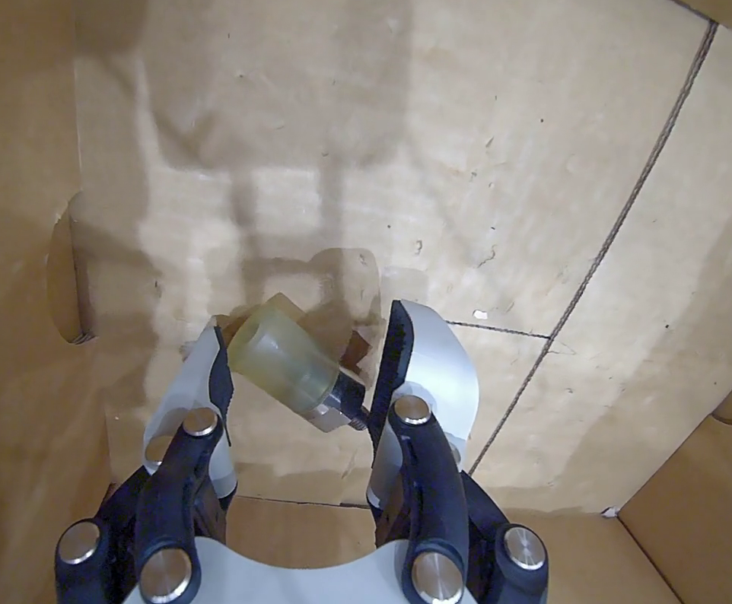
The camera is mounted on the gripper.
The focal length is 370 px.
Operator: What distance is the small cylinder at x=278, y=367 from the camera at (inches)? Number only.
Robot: 4.7
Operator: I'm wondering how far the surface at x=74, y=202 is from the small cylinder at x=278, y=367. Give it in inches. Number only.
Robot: 3.2
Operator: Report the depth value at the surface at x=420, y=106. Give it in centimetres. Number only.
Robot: 11.5
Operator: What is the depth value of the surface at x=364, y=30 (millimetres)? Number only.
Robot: 104
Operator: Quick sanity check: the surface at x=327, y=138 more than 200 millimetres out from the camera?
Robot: nope
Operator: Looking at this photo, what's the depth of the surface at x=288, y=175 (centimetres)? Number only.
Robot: 11.5
